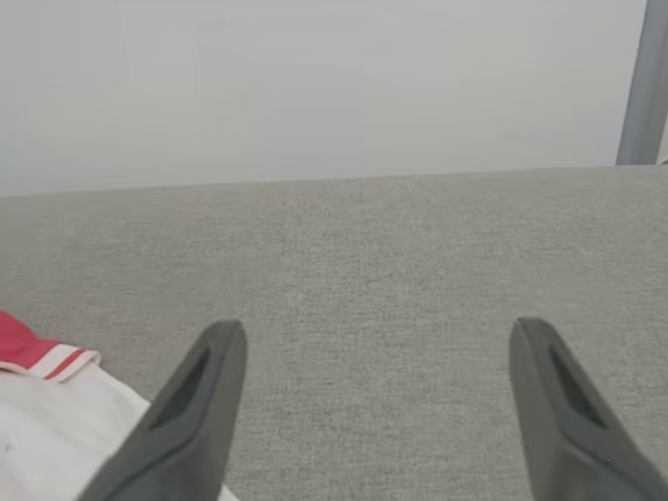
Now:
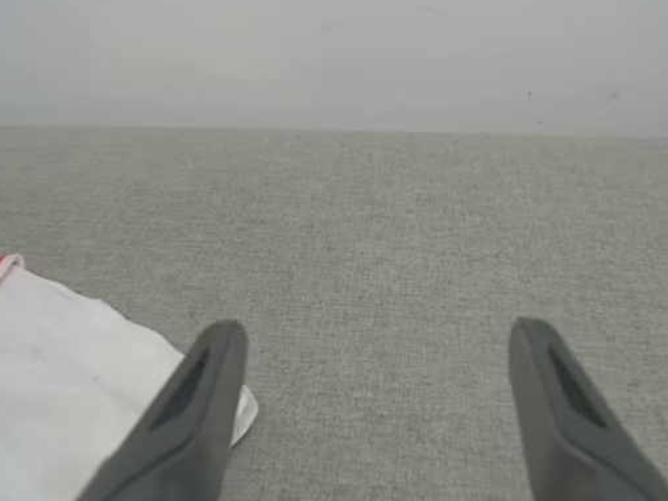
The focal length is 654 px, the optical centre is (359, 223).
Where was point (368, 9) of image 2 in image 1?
[283, 71]
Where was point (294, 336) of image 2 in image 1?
hidden
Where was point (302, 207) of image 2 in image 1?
[221, 248]
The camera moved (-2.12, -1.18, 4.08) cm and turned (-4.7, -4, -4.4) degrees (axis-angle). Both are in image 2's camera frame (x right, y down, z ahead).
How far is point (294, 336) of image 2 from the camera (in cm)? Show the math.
In image 1: hidden, so can't triangulate
Depth by eye ≈ 23.1 cm
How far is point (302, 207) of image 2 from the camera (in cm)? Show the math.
In image 1: (221, 248)
Lens distortion: small
Without the rotation = (221, 248) rotated by (4.7, 4, 4.4) degrees = (269, 186)
Disparity in x = 269 − 302 = -33 px
Pixels from centre = 269 − 359 = -90 px
Depth = (focal length × move right − pixels from centre × move ahead) ÷ disparity = (654 × (-2.12) − (-90) × 4.08) ÷ (-33) = (-1386.48 − (-367.2)) ÷ (-33) = -1019.28 ÷ (-33) = 30.9 cm
